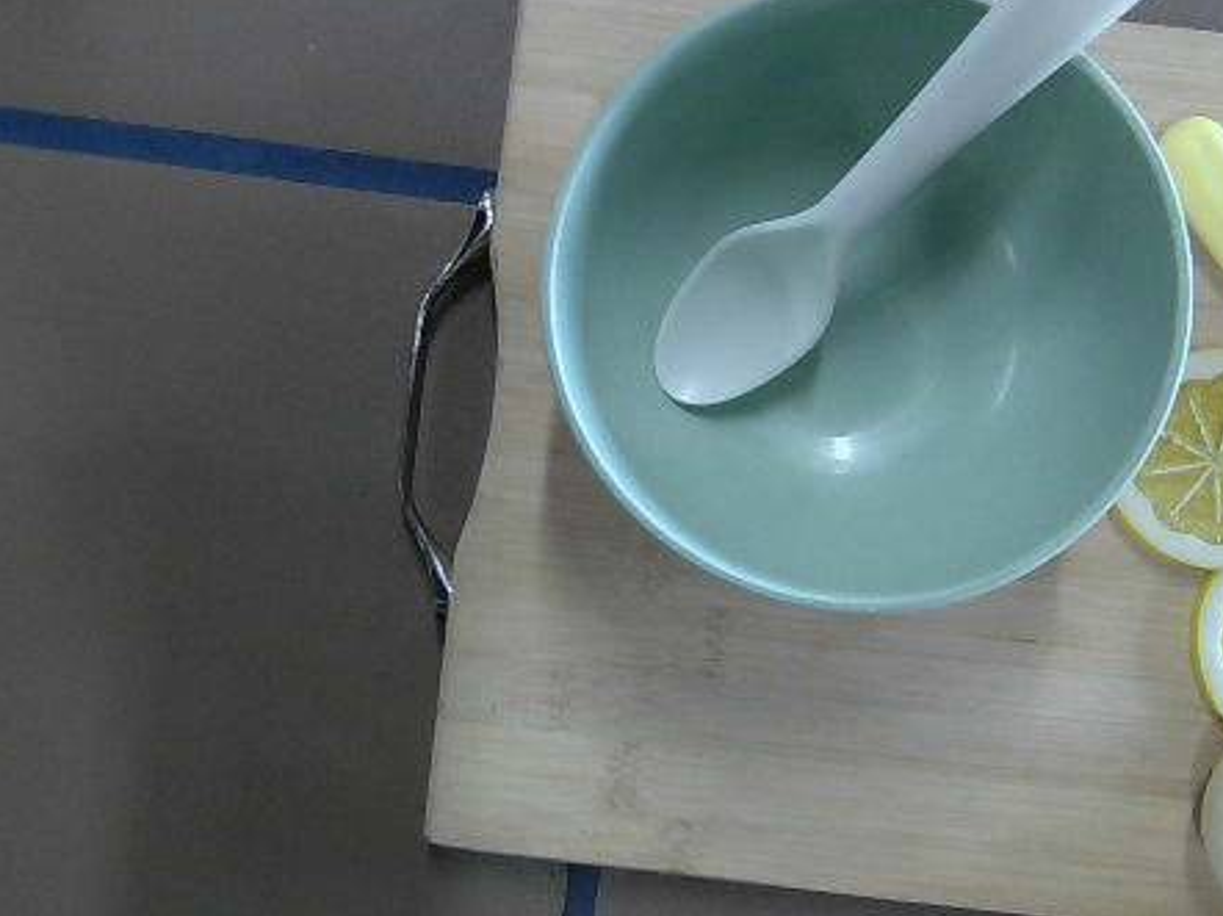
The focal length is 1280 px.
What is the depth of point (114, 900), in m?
0.355
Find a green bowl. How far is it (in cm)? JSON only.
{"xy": [983, 394], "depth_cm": 31.1}
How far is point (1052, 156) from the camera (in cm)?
28.9
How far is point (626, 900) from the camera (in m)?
0.354
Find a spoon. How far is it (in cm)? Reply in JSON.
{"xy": [751, 311], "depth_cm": 31.0}
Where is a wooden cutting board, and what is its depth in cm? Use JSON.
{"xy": [1008, 751], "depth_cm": 34.4}
